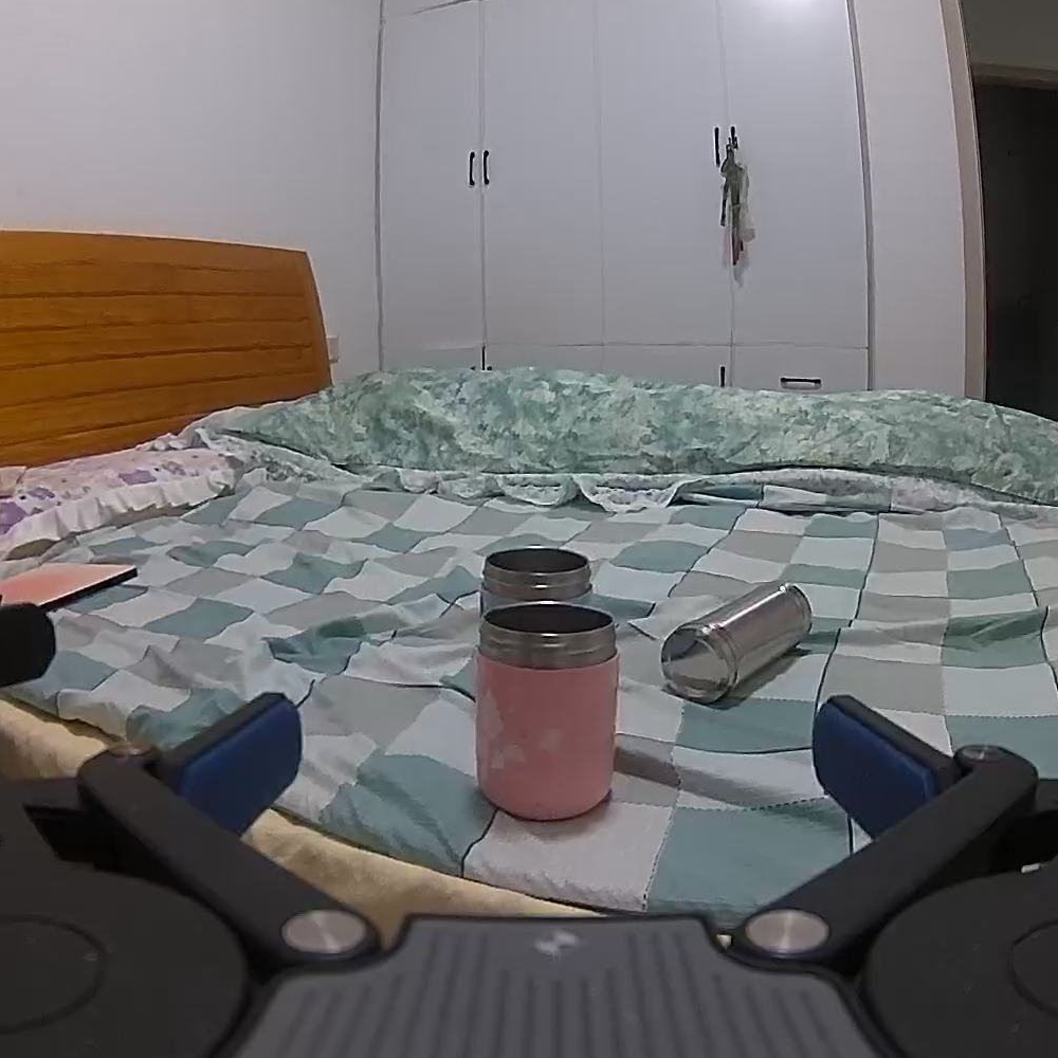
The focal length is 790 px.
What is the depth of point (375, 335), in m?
2.764
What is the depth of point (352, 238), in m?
2.586
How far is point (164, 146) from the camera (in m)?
1.757
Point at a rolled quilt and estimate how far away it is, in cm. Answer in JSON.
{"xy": [695, 423], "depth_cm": 132.1}
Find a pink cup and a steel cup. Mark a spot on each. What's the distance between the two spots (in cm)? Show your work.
Pink cup: pixel (547, 709), depth ≈ 41.0 cm
Steel cup: pixel (736, 639), depth ≈ 59.2 cm
Gap in the image plane ≈ 14.1 cm
Depth gap = 59.2 - 41.0 = 18.2 cm
Distance = √(gap in the image plane² + depth gap²) = √(14.1² + 18.2²) = 23.0 cm
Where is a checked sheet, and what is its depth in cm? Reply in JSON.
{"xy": [1034, 672], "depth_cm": 55.9}
